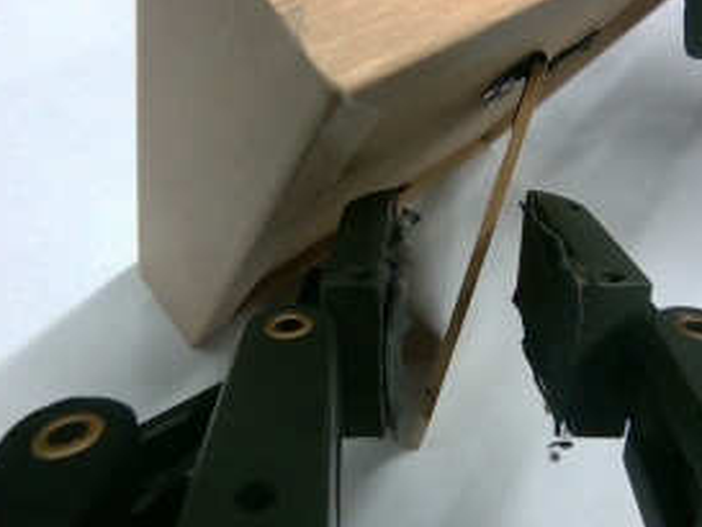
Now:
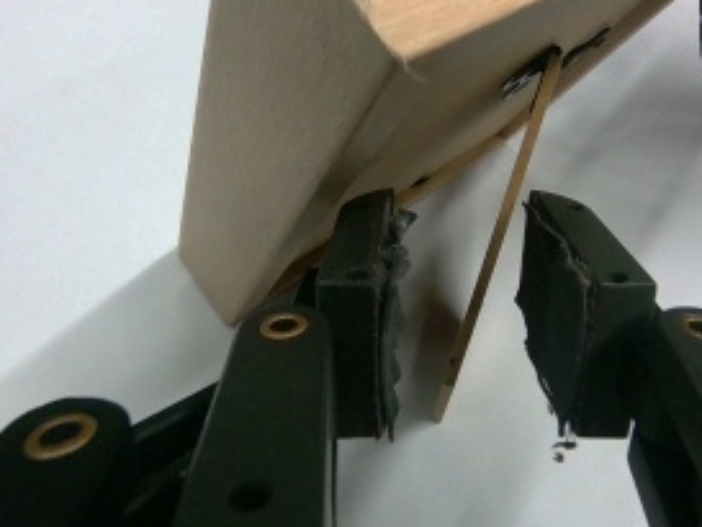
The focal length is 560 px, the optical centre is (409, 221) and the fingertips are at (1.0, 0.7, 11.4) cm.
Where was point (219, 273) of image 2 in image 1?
[180, 293]
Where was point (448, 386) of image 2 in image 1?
[425, 417]
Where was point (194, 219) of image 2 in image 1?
[148, 238]
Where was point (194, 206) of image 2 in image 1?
[147, 226]
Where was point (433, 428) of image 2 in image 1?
[412, 453]
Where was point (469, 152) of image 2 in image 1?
[452, 158]
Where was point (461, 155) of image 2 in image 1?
[442, 158]
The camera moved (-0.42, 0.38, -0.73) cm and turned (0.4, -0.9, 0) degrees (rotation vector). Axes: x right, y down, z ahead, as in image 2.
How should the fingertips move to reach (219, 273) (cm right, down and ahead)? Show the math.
Match in image 1: (180, 293)
Lens distortion: small
Without the rotation = (180, 293) rotated by (-0.4, 0.9, 0) degrees = (190, 297)
Disparity in x = 190 - 219 = -29 px
Pixels from centre = 190 - 409 = -219 px
Depth = (focal length × move right - pixels from centre × move ahead) / disparity = (560 × (-0.42) - (-219) × (-0.73)) / (-29) = (-235.2 - 159.87) / (-29) = -395.07 / (-29) = 13.6 cm
Right of the camera = (x - centre x) × depth / focal length = (219 - 409) × 13.6 / 560 = -4.6 cm
Down from the camera = (y - centre y) × depth / focal length = (273 - 221) × 13.6 / 560 = 1.3 cm
Offset = (right, down, depth) - fingertips = (-4.6, 1.3, 13.6) - (1.0, 0.7, 11.4) = (-5.6, 0.6, 2.2) cm
Between the fingers? no
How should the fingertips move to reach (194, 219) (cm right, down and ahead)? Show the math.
Match in image 1: (148, 238)
Lens distortion: small
Without the rotation = (148, 238) rotated by (-0.4, 0.9, 0) degrees = (159, 242)
Disparity in x = 159 - 194 = -35 px
Pixels from centre = 159 - 409 = -250 px
Depth = (focal length × move right - pixels from centre × move ahead) / disparity = (560 × (-0.42) - (-250) × (-0.73)) / (-35) = (-235.2 - 182.5) / (-35) = -417.7 / (-35) = 11.9 cm
Right of the camera = (x - centre x) × depth / focal length = (194 - 409) × 11.9 / 560 = -4.6 cm
Down from the camera = (y - centre y) × depth / focal length = (219 - 221) × 11.9 / 560 = 0.0 cm
Offset = (right, down, depth) - fingertips = (-4.6, 0.0, 11.9) - (1.0, 0.7, 11.4) = (-5.6, -0.7, 0.5) cm
Between the fingers? no
